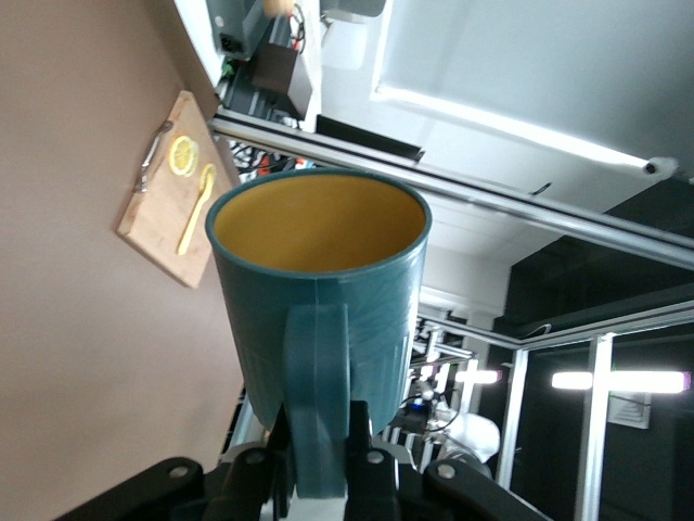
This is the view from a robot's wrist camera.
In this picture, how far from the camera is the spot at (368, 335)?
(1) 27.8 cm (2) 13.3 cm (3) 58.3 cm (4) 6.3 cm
2
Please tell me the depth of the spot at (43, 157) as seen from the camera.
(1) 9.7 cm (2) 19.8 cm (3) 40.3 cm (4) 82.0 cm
3
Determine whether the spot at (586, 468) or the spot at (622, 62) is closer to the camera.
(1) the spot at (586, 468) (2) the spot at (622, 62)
1
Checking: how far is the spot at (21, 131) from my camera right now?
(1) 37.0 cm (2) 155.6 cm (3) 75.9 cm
1
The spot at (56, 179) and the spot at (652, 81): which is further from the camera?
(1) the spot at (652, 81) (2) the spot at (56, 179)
1
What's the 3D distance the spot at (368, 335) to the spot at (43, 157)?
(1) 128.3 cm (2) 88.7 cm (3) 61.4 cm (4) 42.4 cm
4
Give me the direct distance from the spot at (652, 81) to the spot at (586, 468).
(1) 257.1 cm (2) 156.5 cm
1
